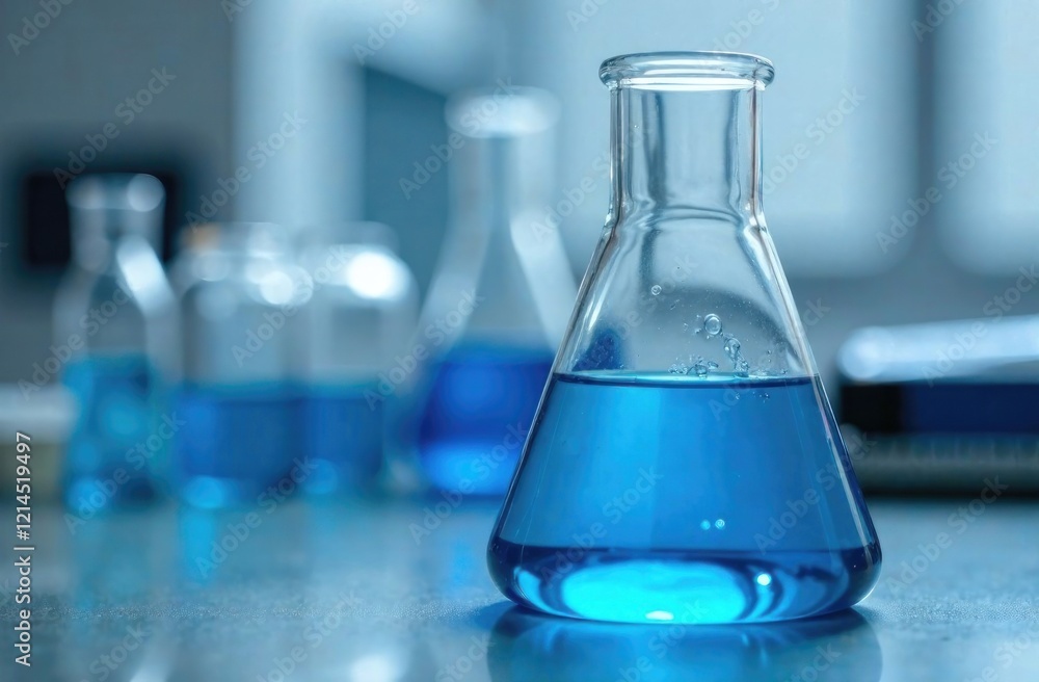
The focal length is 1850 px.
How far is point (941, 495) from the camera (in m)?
0.702
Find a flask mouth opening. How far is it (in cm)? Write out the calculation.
Pixel: (688, 71)
Edges: (598, 71), (773, 71)
Size in pixels = 773 - 598 = 175 px
Physical size ≈ 4.1 cm
Depth = focal length × physical size / size in pixels = 1850 × 4.1 / 175 = 43.3 cm
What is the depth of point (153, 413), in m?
0.693
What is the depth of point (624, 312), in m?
0.437
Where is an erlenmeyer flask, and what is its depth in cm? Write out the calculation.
Pixel: (684, 390)
Edges: (684, 619), (688, 53)
Size in pixels = √((688 - 684)² + (619 - 53)²) = 566 px
Physical size ≈ 13.1 cm
Depth = focal length × physical size / size in pixels = 1850 × 13.1 / 566 = 42.8 cm
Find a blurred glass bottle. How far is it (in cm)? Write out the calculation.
Pixel: (494, 293)
Edges: (472, 493), (515, 90)
Size in pixels = √((515 - 472)² + (493 - 90)²) = 405 px
Physical size ≈ 15.4 cm
Depth = focal length × physical size / size in pixels = 1850 × 15.4 / 405 = 70.3 cm
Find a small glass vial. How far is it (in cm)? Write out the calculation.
Pixel: (116, 340)
Edges: (113, 502), (116, 175)
Size in pixels = √((116 - 113)² + (502 - 175)²) = 327 px
Physical size ≈ 12.4 cm
Depth = focal length × physical size / size in pixels = 1850 × 12.4 / 327 = 70.2 cm
